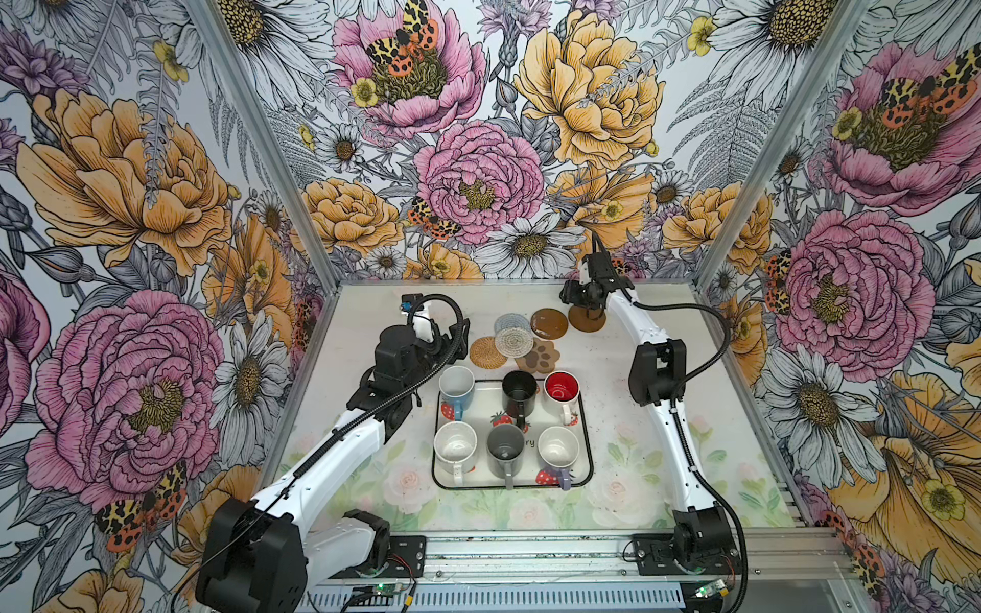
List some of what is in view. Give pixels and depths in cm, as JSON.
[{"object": "cork paw print coaster", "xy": [542, 357], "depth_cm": 106.0}, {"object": "scratched brown round coaster", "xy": [549, 324], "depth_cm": 114.6}, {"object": "white mug red inside", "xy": [560, 389], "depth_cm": 96.5}, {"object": "white strawberry tray black rim", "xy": [487, 447], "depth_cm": 78.7}, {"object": "black mug", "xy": [518, 387], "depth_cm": 93.5}, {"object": "grey mug", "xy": [506, 444], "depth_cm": 87.3}]
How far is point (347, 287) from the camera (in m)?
1.260
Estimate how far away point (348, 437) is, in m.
0.526
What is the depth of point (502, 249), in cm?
119.2
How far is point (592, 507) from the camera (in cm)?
81.7
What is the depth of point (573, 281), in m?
1.081
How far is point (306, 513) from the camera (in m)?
0.440
